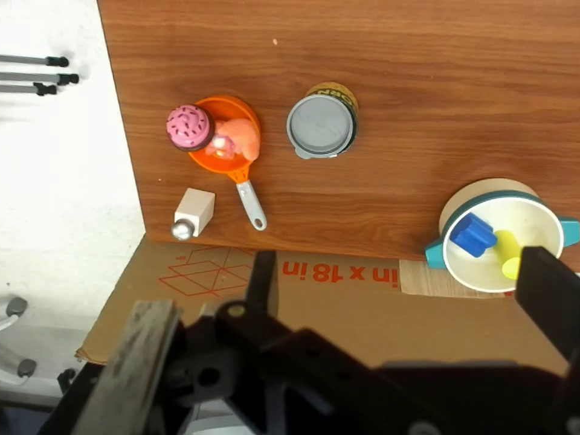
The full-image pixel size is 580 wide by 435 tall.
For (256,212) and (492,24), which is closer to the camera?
(492,24)

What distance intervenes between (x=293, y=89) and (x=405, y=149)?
142 millimetres

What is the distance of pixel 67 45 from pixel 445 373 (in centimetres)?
143.9

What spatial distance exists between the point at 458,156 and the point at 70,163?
1.331 metres

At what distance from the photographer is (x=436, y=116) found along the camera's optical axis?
47.2 cm

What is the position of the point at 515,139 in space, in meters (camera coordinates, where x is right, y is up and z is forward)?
(0.247, 0.086, 0.470)

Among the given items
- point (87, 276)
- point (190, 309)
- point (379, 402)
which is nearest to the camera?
point (379, 402)

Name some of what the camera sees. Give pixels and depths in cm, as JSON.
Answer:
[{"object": "plush", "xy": [241, 136], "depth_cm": 47.3}]

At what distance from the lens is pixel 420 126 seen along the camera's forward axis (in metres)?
0.481

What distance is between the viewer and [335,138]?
449 mm

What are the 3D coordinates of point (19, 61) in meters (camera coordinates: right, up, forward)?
(-0.724, 0.418, 1.242)

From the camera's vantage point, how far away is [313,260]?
0.616 meters

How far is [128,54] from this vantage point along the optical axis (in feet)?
1.632

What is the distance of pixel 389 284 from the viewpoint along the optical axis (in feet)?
1.900

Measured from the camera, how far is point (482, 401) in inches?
3.17

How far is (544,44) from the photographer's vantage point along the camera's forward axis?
0.420m

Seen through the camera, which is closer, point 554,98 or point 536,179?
point 554,98

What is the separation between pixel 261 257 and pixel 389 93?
14.56 inches
